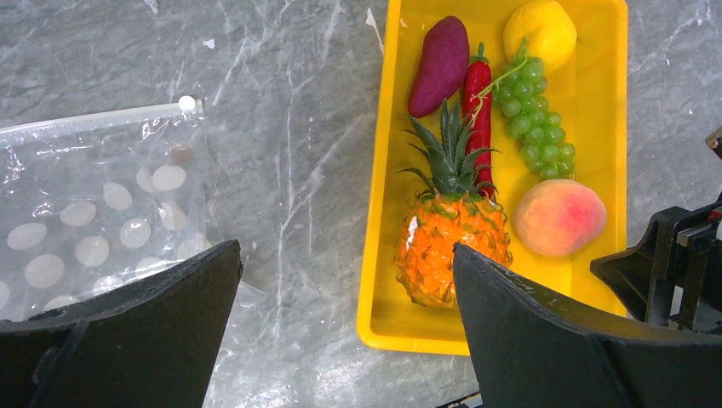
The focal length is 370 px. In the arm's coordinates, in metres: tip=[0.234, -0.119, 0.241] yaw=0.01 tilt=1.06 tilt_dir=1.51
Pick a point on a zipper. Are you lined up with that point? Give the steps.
Zipper: pixel (19, 135)
Spot straight below the gripper: (326, 260)
Offset right in the image ≈ -0.306 m
Offset up in the image ≈ 0.118 m
Image right, in the arm's axes = (cos(yaw), sin(yaw)) = (cos(0.01), sin(0.01)) = (1.000, 0.010)
Image up, in the arm's axes = (-sin(yaw), cos(yaw)) = (-0.010, 1.000)
Move = offset right · image right + offset up · image up = -0.306 · (1.000, 0.010) + 0.118 · (-0.010, 1.000) = (-0.307, 0.115) m
New position = tip + move = (0.234, -0.119) + (-0.307, 0.115) = (-0.073, -0.004) m
Distance to move = √((-0.307)² + 0.115²) = 0.328 m
Lined up (within 0.02 m)? 0.328 ≥ 0.02, so no
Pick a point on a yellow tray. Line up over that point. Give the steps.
Yellow tray: pixel (402, 326)
Spot straight below the gripper: (326, 260)
Offset right in the image ≈ 0.071 m
Offset up in the image ≈ -0.062 m
Image right, in the arm's axes = (cos(yaw), sin(yaw)) = (cos(0.01), sin(0.01)) = (1.000, 0.010)
Image up, in the arm's axes = (-sin(yaw), cos(yaw)) = (-0.010, 1.000)
Move = offset right · image right + offset up · image up = 0.071 · (1.000, 0.010) + (-0.062) · (-0.010, 1.000) = (0.072, -0.061) m
New position = tip + move = (0.234, -0.119) + (0.072, -0.061) = (0.306, -0.180) m
Distance to move = √(0.072² + (-0.061)²) = 0.094 m
Lined up to begin with (within 0.02 m)? 0.094 ≥ 0.02, so no
